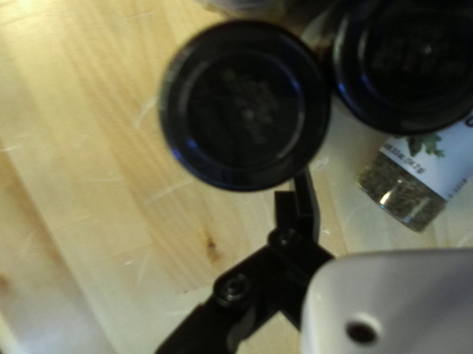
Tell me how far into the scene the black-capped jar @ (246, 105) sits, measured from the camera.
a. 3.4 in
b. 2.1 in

a

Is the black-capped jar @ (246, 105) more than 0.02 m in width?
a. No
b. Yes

b

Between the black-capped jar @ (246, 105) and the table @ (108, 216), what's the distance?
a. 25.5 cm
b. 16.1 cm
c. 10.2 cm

b

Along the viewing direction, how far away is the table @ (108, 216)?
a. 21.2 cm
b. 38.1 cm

a

